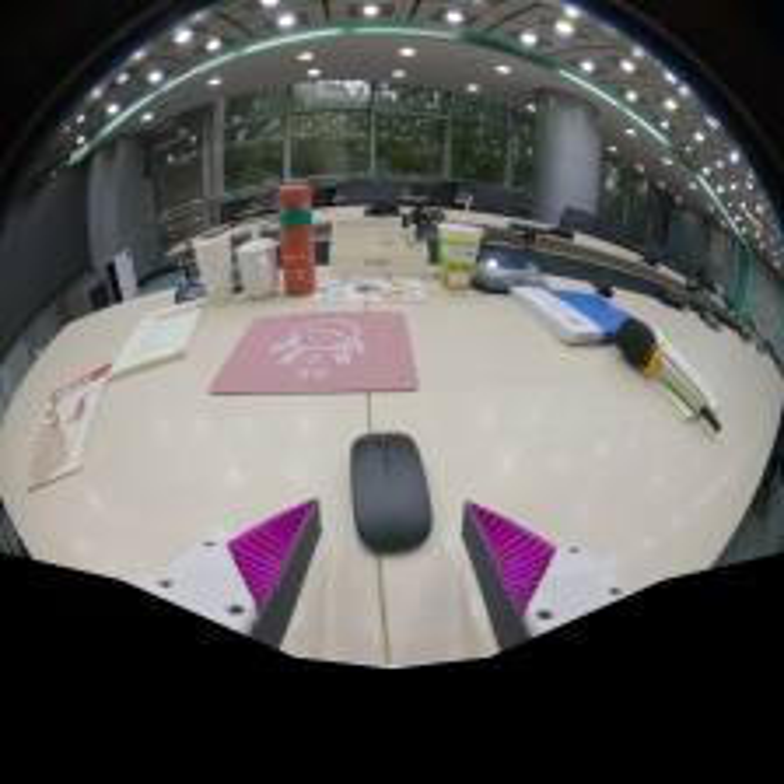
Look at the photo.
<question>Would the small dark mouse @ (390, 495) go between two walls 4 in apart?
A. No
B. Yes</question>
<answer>B</answer>
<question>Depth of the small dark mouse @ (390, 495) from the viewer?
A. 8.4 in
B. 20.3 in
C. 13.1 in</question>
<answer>A</answer>
